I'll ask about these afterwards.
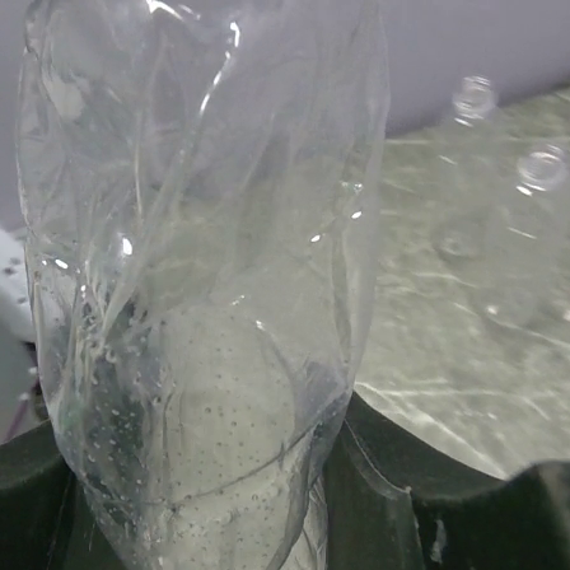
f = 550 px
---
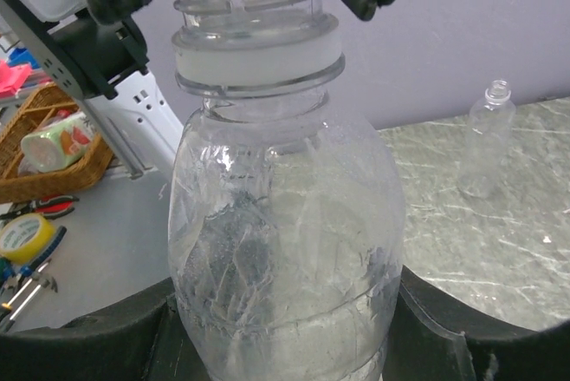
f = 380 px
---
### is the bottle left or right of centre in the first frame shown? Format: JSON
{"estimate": "right"}

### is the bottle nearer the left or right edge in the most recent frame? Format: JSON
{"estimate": "right"}

